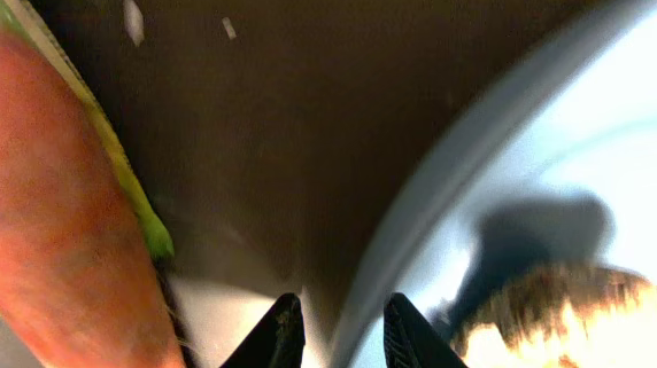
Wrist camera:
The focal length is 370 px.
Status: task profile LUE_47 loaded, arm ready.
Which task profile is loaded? LUE_47
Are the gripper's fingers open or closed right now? The gripper is open, with a gap between its two fingertips.
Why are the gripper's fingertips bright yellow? They aren't yellow; they're black.
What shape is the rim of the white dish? The rim is curved, like part of a circle.
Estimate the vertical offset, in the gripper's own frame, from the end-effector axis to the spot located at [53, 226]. Up: 3.6 cm
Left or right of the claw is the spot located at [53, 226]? Left
